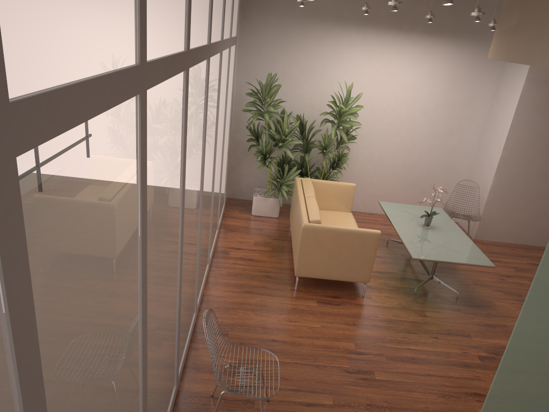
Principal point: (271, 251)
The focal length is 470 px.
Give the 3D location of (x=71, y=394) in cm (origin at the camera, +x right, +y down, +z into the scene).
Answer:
(-56, 40, 133)

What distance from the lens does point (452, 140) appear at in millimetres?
7511

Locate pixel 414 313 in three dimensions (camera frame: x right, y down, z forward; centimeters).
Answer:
(158, 68, 521)

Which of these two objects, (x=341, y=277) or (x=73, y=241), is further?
(x=341, y=277)

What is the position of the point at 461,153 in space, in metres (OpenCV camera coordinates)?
(3.06, -1.58, 7.60)

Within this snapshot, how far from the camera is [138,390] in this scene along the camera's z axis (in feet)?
7.35

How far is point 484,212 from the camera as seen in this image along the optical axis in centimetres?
727

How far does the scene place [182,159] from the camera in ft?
9.30

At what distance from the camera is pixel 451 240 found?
5771 mm

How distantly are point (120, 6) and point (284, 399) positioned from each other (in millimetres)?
3092

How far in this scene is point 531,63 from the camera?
3.27 metres

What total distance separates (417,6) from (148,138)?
6193mm

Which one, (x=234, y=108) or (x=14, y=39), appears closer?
(x=14, y=39)

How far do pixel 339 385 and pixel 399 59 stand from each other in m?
5.15

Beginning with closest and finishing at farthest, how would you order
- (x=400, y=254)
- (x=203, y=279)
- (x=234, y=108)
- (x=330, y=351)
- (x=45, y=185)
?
(x=45, y=185)
(x=330, y=351)
(x=203, y=279)
(x=400, y=254)
(x=234, y=108)

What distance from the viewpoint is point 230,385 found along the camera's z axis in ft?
10.6

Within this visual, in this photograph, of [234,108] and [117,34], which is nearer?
[117,34]

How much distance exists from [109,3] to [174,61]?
985 millimetres

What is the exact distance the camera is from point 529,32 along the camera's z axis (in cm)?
332

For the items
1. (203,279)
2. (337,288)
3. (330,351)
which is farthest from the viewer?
(337,288)

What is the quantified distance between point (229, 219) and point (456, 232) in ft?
10.4

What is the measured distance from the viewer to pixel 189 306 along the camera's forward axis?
4.01 m

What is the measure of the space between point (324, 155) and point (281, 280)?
91.0 inches
